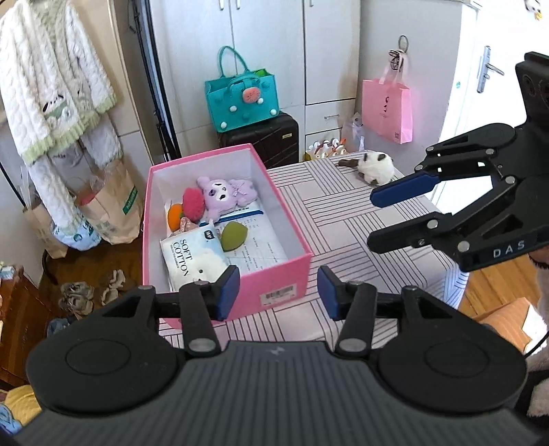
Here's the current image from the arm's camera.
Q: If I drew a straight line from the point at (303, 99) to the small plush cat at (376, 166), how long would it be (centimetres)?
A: Estimated: 90.5 cm.
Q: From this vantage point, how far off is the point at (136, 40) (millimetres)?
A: It's roughly 974 mm from the lens.
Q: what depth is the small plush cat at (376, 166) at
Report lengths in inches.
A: I'd say 20.3 in.
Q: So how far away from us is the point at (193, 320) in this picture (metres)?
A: 0.074 m from the camera.
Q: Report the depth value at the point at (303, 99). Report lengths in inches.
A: Roughly 49.8 in.
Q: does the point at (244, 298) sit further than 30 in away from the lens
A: nope
